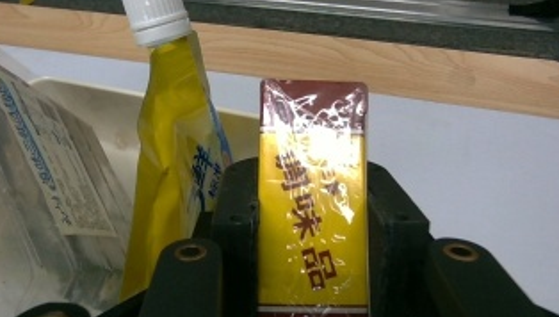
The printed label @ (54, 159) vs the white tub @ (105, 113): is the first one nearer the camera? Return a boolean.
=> true
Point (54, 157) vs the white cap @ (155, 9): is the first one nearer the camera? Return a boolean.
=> false
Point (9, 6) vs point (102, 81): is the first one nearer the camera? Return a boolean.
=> false
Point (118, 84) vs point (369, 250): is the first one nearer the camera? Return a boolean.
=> false
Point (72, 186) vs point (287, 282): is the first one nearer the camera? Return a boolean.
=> false
